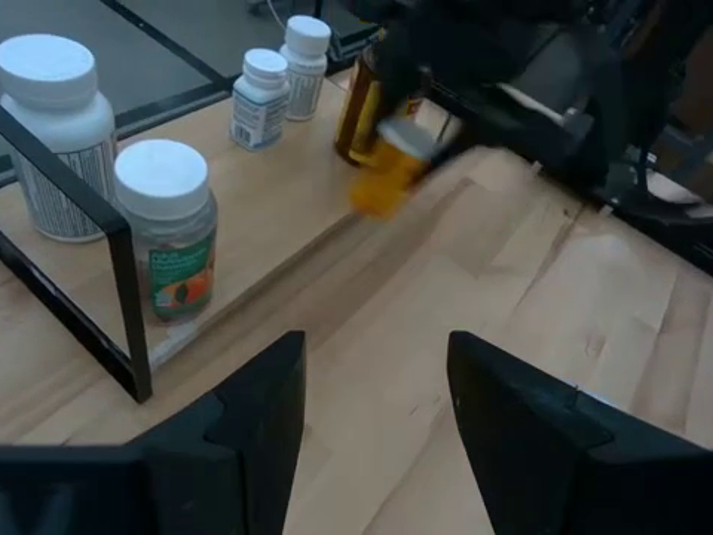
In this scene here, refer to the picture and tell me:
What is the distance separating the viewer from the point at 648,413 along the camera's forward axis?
1.513ft

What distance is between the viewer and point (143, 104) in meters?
1.842

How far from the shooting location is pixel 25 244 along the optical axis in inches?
13.32

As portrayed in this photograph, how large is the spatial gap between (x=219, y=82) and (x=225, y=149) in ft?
5.985

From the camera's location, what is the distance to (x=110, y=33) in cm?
209.4

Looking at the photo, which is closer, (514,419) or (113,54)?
(514,419)

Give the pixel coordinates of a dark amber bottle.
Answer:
(364, 110)

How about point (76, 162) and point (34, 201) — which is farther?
point (34, 201)

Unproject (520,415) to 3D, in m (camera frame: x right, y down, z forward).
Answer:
(0.025, 0.023, 0.075)

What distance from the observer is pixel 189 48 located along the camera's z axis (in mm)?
2189

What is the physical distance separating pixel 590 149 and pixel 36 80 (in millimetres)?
633

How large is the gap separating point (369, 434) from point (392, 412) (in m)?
0.029

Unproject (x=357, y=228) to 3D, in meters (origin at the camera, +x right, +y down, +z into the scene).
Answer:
(0.000, -0.041, 0.511)

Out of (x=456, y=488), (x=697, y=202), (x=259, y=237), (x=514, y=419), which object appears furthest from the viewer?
(x=697, y=202)

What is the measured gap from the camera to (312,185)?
1.522ft

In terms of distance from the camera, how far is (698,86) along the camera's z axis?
2.281m

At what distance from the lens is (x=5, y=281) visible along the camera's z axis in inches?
14.40

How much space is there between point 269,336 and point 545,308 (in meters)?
0.296
